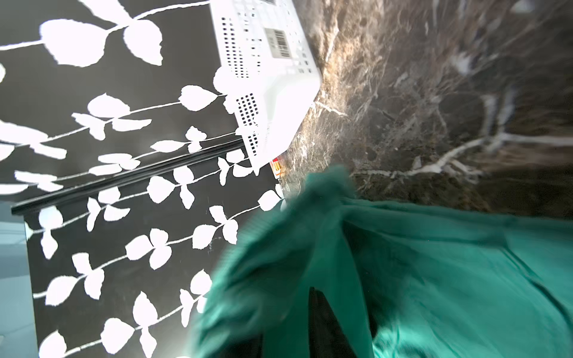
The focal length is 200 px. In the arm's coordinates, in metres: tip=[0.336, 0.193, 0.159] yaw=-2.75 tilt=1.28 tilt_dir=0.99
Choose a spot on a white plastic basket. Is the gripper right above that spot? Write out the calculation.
White plastic basket: at (261, 41)
Going straight down, the gripper lands at: (515, 197)
Error right in the image: about -0.252 m
Error up in the image: about -0.021 m, ignoring height (the point only appears above the landing spot because of the viewpoint)
Image right, in the arm's axes = (cos(yaw), sin(yaw)) = (cos(-2.75), sin(-2.75)) = (-0.924, -0.382)
Image up, in the arm's axes = (-sin(yaw), cos(yaw)) = (0.382, -0.924)
Move = error right * image right + error up * image up = -0.252 * (-0.924, -0.382) + (-0.021) * (0.382, -0.924) = (0.225, 0.116) m
Target = tip + move = (0.336, 0.193) + (0.225, 0.116) = (0.561, 0.309) m
Distance to move = sqrt(0.225^2 + 0.116^2) = 0.253 m
Lined up (within 0.02 m)? 0.253 >= 0.02, so no
